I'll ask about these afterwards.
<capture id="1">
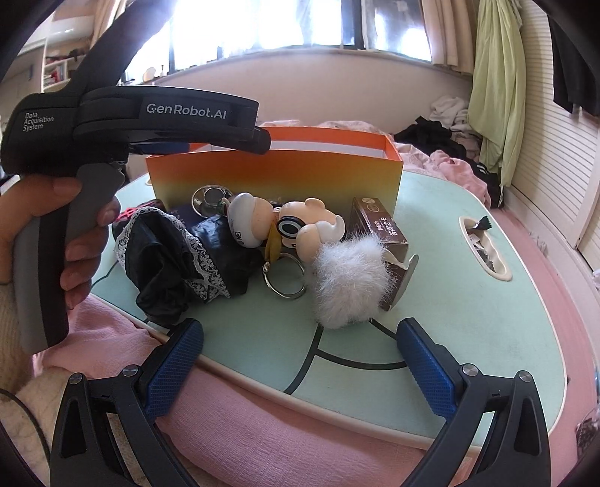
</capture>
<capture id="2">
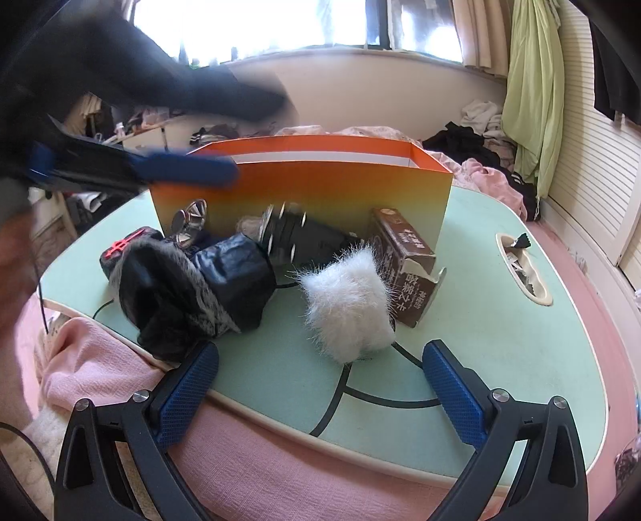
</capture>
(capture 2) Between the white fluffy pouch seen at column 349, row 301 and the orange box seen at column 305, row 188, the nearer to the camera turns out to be the white fluffy pouch.
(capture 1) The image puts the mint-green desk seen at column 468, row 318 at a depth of 11.4cm.
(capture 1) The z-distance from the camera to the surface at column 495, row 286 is 13.3cm.
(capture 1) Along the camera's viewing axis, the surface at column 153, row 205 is 18.4cm out.
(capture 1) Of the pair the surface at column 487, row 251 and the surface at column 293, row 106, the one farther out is the surface at column 293, row 106.
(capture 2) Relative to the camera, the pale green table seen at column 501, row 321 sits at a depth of 12.7cm.
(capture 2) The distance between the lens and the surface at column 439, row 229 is 16.7cm.
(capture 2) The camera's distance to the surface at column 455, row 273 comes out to 16.4cm.
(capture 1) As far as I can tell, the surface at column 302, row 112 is 119.1cm from the camera.
